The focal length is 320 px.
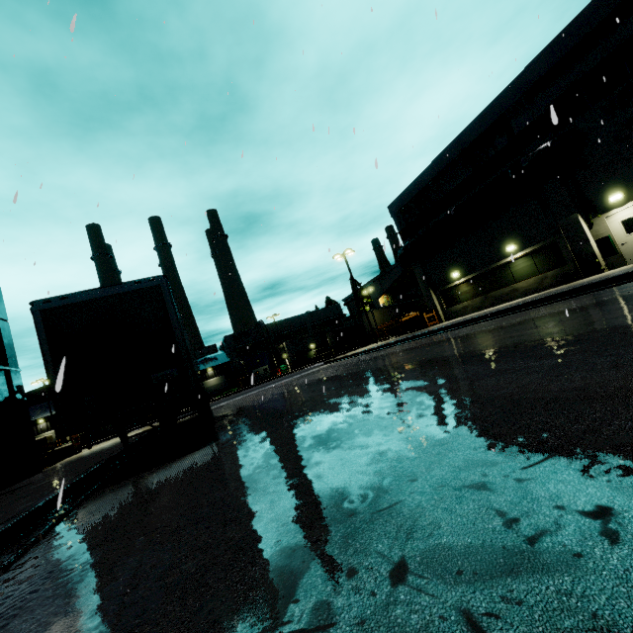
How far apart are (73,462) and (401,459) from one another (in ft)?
53.2

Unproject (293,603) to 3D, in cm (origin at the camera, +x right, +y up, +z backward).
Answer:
(-11, -132, -145)

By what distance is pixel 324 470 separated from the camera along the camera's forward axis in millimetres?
2984

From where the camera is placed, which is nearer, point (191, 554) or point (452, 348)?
point (191, 554)

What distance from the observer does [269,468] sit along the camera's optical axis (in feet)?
12.0

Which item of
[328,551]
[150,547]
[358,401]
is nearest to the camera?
[328,551]

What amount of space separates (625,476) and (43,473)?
61.1ft

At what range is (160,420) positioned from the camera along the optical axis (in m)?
17.2

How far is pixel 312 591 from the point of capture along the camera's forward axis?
1.49m

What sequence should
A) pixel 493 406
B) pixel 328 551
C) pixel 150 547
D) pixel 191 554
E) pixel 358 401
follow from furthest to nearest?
pixel 358 401 > pixel 493 406 > pixel 150 547 > pixel 191 554 > pixel 328 551

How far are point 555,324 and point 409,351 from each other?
20.5 ft

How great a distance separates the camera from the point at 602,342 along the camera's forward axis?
13.1 feet

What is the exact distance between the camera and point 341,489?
96.9 inches

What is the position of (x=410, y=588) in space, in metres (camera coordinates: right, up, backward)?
(0.39, -1.12, -1.31)

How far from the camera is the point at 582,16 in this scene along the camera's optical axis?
13.6 metres

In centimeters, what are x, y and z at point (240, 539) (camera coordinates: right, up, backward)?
(-53, -157, -223)

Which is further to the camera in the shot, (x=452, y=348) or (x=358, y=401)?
(x=452, y=348)

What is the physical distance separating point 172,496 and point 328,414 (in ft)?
8.67

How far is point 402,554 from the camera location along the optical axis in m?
1.52

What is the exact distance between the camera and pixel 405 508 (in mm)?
1893

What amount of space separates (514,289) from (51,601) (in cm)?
2274

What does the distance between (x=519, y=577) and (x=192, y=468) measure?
508 cm

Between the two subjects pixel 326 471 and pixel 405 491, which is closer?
pixel 405 491
